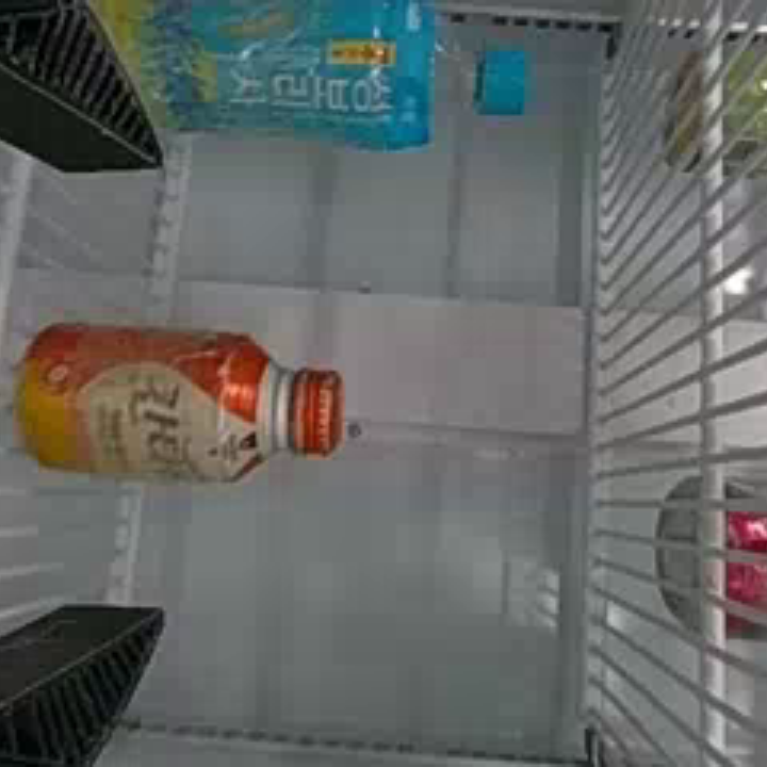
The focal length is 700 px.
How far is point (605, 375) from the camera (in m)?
0.436
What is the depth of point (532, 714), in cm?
42.9
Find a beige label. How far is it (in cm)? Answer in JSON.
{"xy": [161, 433], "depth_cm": 28.0}
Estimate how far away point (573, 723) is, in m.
0.421
